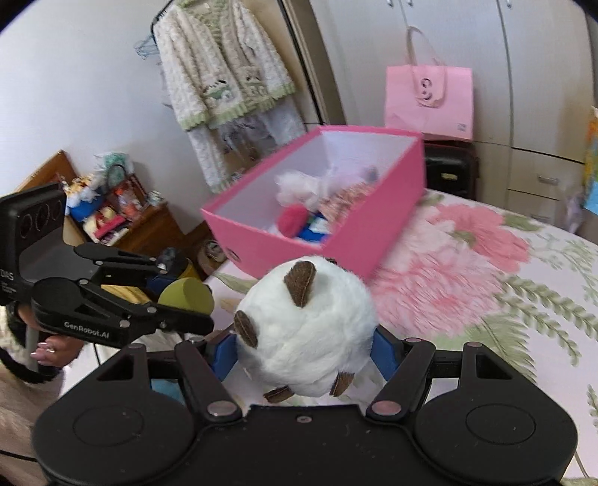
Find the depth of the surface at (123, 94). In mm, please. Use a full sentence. The surface at (123, 94) has a depth from the camera of 1090 millimetres.
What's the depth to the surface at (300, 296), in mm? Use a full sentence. The distance from the camera to the surface at (300, 296) is 111 millimetres.
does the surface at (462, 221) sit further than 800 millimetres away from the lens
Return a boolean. False
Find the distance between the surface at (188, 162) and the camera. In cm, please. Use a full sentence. In camera coordinates, the surface at (188, 162) has a depth of 157.3 centimetres.
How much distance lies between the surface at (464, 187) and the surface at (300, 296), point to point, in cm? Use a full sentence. The surface at (464, 187) and the surface at (300, 296) sit about 90.3 centimetres from each other.
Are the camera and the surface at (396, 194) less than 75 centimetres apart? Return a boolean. True
